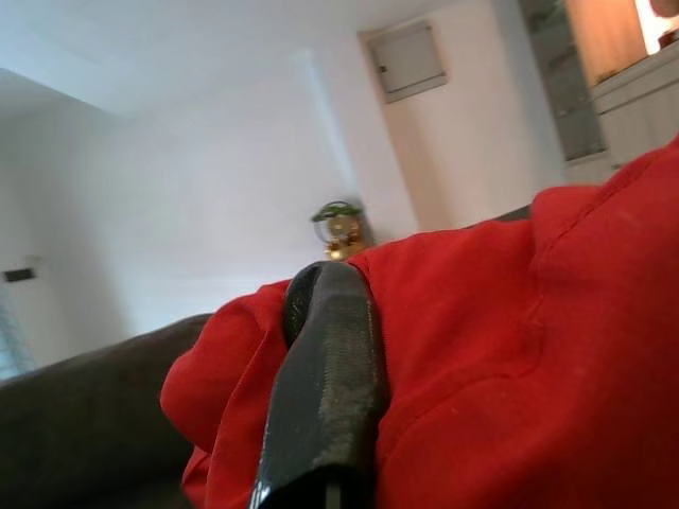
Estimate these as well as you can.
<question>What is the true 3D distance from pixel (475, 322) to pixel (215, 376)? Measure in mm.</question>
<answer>around 55 mm</answer>
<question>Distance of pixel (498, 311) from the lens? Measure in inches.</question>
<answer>around 2.6 in</answer>
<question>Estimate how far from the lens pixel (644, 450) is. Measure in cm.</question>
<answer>around 6.4 cm</answer>
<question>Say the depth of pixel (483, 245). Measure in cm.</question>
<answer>around 7.7 cm</answer>
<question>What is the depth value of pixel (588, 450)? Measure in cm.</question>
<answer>around 6.4 cm</answer>
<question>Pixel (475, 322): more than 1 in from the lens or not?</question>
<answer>yes</answer>
